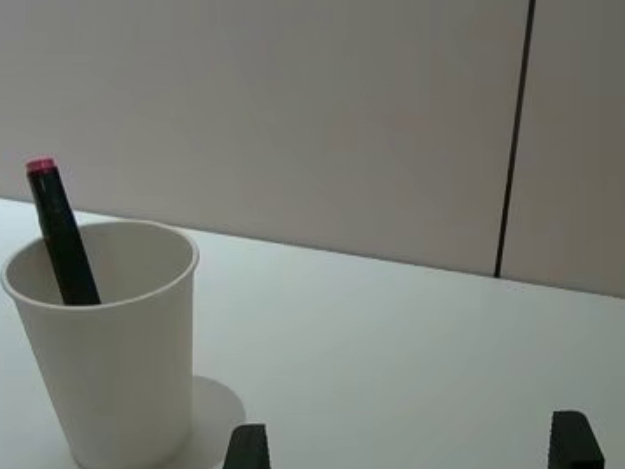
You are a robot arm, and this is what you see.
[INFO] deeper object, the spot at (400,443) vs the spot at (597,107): spot at (597,107)
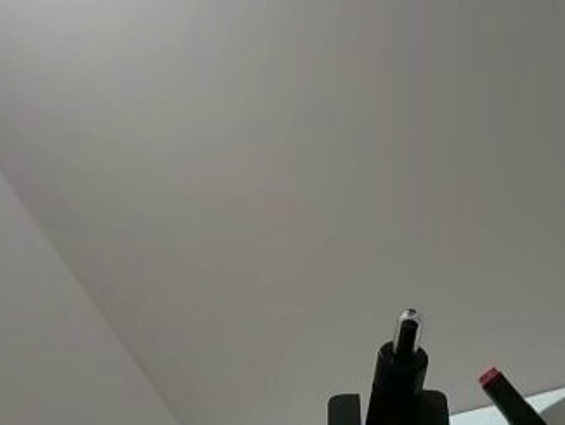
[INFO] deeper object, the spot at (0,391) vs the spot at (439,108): spot at (0,391)
